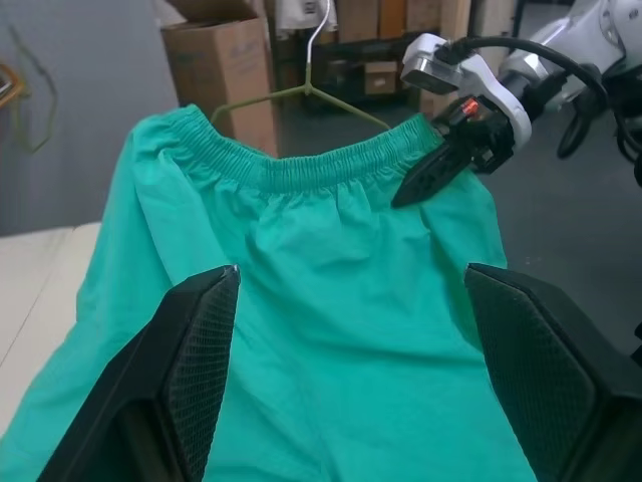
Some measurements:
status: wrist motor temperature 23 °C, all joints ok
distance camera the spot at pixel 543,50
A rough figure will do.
~28 centimetres.

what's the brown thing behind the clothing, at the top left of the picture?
a cardboard box

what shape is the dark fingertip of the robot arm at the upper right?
it's long and narrow, tapering toward a rounded tip.

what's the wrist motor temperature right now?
23 °C

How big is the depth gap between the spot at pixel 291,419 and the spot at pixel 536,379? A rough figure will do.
~19 centimetres.

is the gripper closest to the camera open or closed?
open

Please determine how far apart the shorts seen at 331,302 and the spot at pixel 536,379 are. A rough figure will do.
~23 centimetres.

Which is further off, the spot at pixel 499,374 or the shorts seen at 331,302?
The shorts seen at 331,302.

